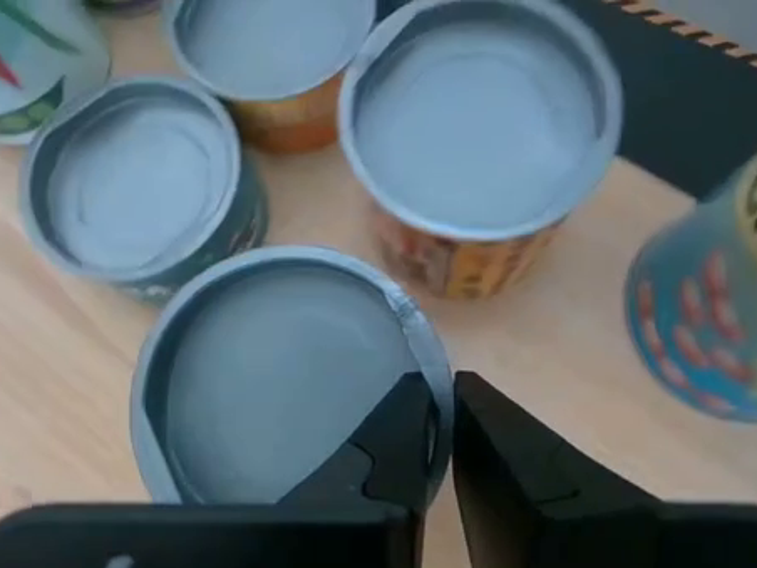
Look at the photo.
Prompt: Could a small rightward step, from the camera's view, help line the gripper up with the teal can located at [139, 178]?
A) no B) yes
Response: A

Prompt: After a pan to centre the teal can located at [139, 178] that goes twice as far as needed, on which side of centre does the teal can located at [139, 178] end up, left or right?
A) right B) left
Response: A

